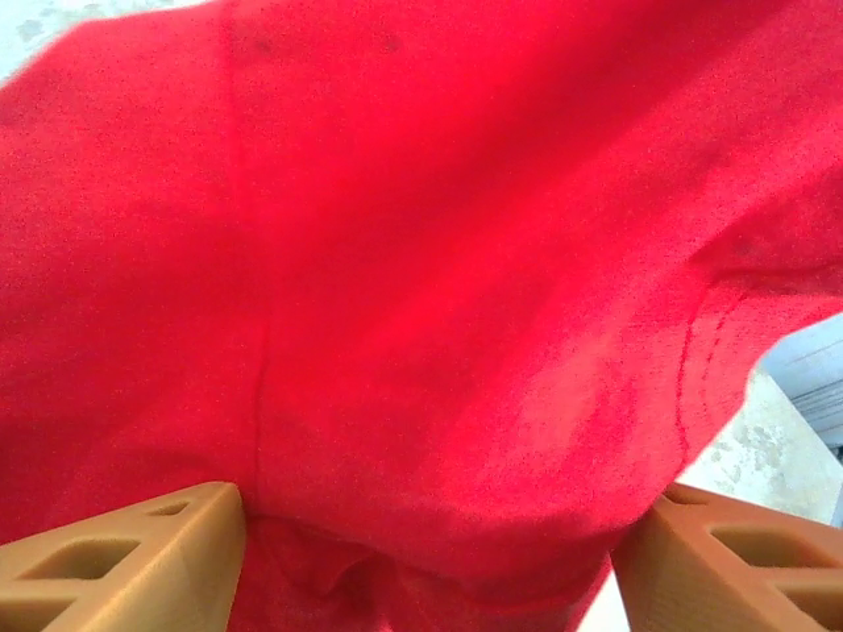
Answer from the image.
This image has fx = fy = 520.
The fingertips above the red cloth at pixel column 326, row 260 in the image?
No
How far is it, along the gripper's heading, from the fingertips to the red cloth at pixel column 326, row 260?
Approx. 0.011 m
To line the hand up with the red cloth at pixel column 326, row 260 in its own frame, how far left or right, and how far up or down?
0.016 m to the left; 0.042 m up
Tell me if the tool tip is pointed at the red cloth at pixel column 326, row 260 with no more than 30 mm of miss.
No
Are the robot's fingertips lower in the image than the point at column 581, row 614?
No
